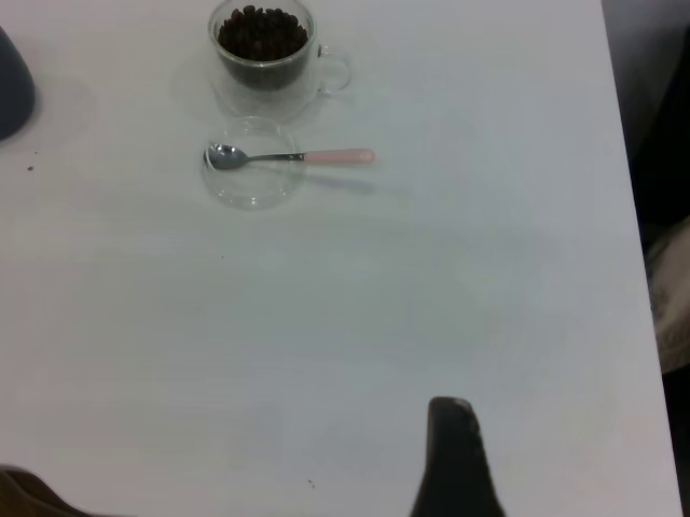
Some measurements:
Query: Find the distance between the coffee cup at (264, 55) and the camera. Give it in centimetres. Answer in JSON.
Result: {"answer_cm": 54.4}
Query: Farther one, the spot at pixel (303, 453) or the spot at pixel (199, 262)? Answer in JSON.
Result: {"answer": "spot at pixel (199, 262)"}
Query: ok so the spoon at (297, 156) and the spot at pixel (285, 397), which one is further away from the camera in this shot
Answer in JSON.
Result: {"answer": "spoon at (297, 156)"}
